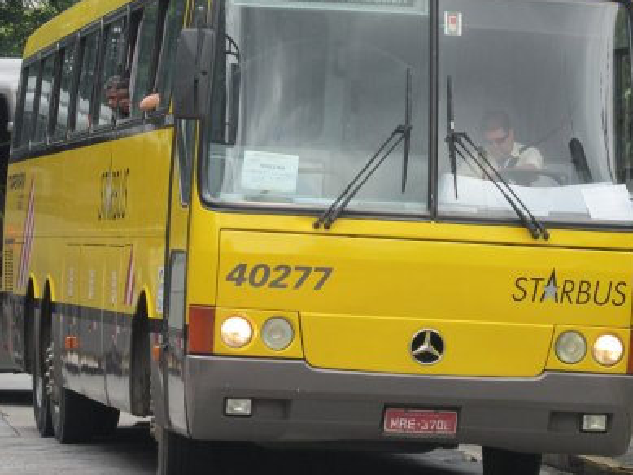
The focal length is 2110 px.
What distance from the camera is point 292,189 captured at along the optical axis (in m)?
11.4

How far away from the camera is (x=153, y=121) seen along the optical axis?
13164 mm

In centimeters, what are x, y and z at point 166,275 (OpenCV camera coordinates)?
(-87, 22, 1226)

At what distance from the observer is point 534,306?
11561 mm

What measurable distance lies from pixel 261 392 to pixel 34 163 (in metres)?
8.11

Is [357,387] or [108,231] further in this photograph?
[108,231]

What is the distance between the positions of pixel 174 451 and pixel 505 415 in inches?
95.8

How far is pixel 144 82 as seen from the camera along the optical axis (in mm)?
14056

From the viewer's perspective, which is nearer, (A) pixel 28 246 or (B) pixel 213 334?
(B) pixel 213 334

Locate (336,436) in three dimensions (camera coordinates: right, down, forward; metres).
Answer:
(0.11, 1.08, 11.46)

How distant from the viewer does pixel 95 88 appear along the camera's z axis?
1617 cm

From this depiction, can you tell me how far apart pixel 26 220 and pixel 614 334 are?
8786 millimetres

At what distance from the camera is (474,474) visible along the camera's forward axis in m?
15.4

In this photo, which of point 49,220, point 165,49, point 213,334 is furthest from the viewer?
point 49,220

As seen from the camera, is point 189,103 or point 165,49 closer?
point 189,103

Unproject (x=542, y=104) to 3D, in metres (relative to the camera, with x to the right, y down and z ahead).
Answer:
(1.26, -0.74, 11.79)

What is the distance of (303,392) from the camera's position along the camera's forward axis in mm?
11302

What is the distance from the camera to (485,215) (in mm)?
11567

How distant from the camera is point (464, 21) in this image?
11.8 meters

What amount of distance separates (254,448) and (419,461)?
1359 millimetres

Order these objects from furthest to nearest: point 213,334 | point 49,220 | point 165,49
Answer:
point 49,220 > point 165,49 > point 213,334

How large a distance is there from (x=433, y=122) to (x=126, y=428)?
347 inches

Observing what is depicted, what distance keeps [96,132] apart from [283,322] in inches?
186
